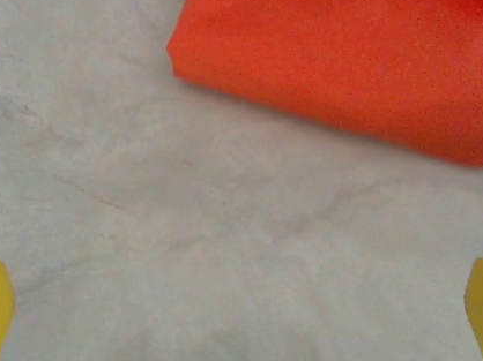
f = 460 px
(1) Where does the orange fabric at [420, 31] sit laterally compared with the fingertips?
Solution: 9.5 cm to the right
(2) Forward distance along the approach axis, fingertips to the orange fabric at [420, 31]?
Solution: About 15.9 cm
